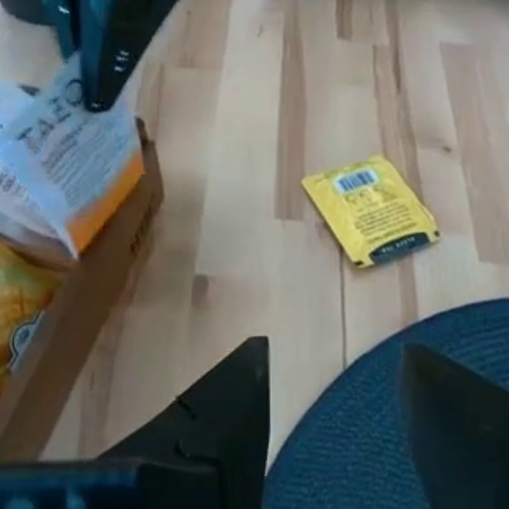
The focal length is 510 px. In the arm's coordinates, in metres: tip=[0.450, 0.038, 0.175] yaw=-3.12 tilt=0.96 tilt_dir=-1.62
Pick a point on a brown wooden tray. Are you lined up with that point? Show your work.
Brown wooden tray: at (90, 307)
Where the gripper would land, going straight down: (285, 505)
Gap right in the image ≈ -0.101 m
Gap up in the image ≈ 0.083 m
Image right, in the arm's axes = (cos(yaw), sin(yaw)) = (cos(-3.12), sin(-3.12)) = (-1.000, -0.022)
Image up, in the arm's axes = (-sin(yaw), cos(yaw)) = (0.022, -1.000)
Move = gap right * image right + gap up * image up = -0.101 * (-1.000, -0.022) + 0.083 * (0.022, -1.000) = (0.103, -0.081) m
New position = tip + move = (0.450, 0.038) + (0.103, -0.081) = (0.553, -0.043) m
Length of the move = sqrt(0.103^2 + (-0.081)^2) = 0.131 m
Lined up (within 0.02 m)? 0.131 >= 0.02, so no
